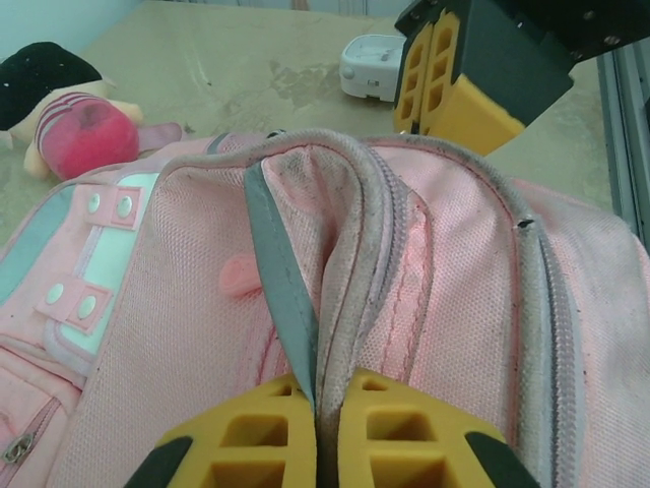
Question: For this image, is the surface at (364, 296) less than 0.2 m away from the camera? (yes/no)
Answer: yes

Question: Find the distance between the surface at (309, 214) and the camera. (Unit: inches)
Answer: 4.1 in

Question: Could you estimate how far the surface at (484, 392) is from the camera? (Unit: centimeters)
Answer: 8.9 cm

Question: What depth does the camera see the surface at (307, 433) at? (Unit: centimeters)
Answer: 6.4 cm

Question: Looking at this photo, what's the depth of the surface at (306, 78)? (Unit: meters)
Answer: 0.495 m

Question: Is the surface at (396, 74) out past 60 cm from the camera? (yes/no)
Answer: no

